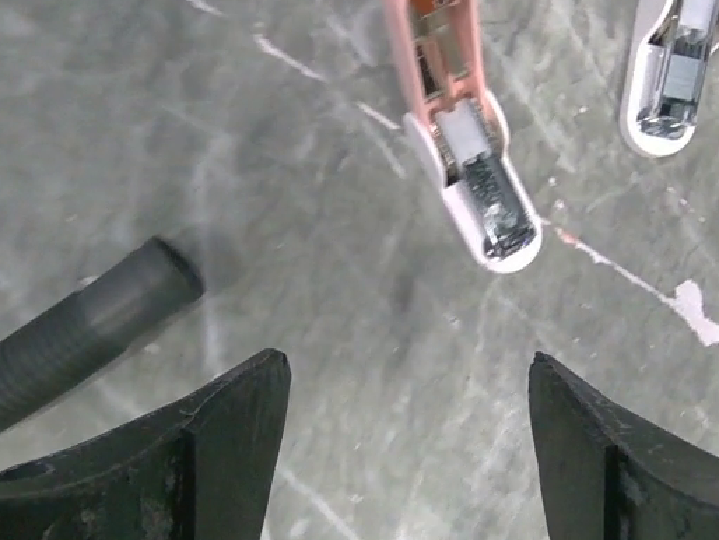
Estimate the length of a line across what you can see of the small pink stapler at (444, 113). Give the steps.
Actual size ≈ 3.2 cm
Endpoints: (403, 125), (495, 100)
Size in the image = √((495 - 403)² + (125 - 100)²) = 95 px
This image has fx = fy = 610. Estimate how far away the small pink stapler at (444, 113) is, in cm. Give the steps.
Depth = focal length · actual size / size in the image = 610 · 3.2 / 95 = 20.5 cm
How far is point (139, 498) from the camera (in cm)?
7.5
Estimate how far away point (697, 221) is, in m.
0.23
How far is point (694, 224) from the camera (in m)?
0.23
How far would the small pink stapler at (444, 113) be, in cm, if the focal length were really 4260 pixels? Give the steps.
Depth = focal length · actual size / size in the image = 4260 · 3.2 / 95 = 143.5 cm
